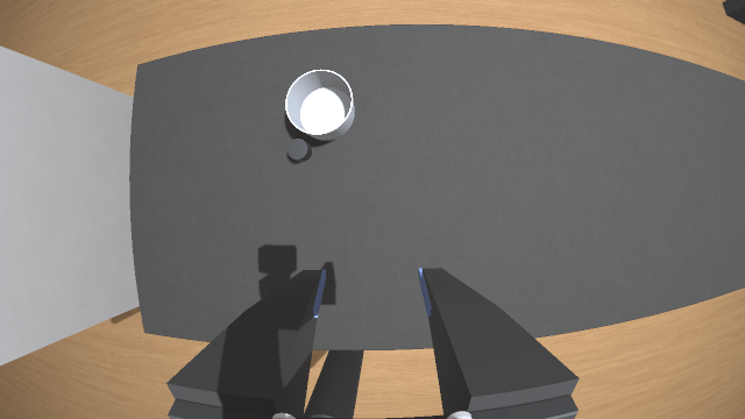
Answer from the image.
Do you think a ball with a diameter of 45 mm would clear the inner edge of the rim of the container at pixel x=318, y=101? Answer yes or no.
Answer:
yes
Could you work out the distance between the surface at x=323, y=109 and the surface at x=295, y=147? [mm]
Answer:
approximately 74 mm
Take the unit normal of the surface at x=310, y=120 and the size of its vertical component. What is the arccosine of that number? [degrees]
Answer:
approximately 1 degree
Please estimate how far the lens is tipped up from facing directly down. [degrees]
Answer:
approximately 3 degrees
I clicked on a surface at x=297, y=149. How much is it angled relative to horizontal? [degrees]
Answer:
approximately 0 degrees
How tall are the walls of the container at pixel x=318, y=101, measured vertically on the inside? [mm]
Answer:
approximately 62 mm
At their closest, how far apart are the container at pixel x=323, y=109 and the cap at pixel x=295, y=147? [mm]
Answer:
approximately 10 mm
